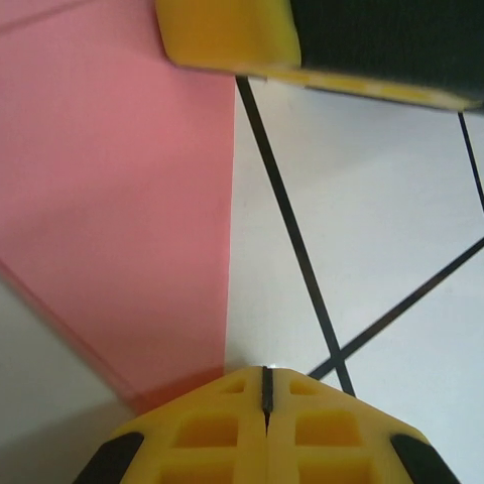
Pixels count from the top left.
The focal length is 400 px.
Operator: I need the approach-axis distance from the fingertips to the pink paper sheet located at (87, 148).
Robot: 1.0 cm
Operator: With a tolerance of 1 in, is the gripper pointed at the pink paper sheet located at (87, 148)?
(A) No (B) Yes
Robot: A
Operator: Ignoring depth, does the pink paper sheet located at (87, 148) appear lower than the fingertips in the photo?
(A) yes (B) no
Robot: B
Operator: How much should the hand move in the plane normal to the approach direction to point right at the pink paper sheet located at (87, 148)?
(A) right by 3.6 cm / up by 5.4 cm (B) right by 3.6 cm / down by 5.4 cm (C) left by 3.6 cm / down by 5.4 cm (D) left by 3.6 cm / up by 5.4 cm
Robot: D
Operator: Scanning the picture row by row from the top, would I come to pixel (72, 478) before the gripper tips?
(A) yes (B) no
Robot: B
